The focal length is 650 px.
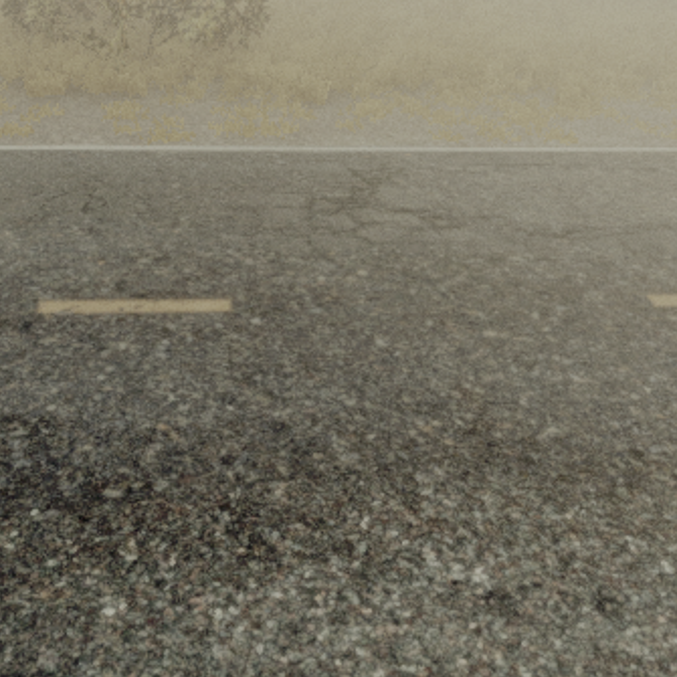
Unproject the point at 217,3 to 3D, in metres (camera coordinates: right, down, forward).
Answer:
(-2.04, -5.70, 10.18)

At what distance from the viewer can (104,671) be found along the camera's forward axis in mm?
3710

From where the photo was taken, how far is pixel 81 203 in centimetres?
709

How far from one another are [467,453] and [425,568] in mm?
998

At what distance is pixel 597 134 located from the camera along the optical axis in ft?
34.8

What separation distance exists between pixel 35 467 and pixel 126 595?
45.5 inches

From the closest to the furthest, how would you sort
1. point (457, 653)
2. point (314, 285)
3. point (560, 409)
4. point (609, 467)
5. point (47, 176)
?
1. point (457, 653)
2. point (609, 467)
3. point (560, 409)
4. point (314, 285)
5. point (47, 176)

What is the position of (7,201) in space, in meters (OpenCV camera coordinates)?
(-3.87, -1.59, 6.96)

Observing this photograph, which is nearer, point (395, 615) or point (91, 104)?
point (395, 615)

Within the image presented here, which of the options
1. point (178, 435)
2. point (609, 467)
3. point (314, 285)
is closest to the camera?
point (178, 435)

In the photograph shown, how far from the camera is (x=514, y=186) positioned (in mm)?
8474

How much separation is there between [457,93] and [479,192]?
389 centimetres

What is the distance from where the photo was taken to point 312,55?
11567 millimetres

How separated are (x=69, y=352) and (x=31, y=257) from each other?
155cm

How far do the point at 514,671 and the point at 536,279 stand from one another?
3.83 metres

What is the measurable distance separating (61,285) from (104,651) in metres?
3.37

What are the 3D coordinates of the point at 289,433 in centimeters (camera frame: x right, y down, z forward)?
(-39, 69, 501)

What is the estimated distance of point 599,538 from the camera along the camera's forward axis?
15.7 ft

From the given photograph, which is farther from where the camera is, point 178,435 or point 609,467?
point 609,467

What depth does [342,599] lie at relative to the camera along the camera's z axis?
13.8ft

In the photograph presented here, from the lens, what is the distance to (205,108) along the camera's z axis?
397 inches

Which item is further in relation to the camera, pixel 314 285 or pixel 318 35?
pixel 318 35

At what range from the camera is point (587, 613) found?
174 inches
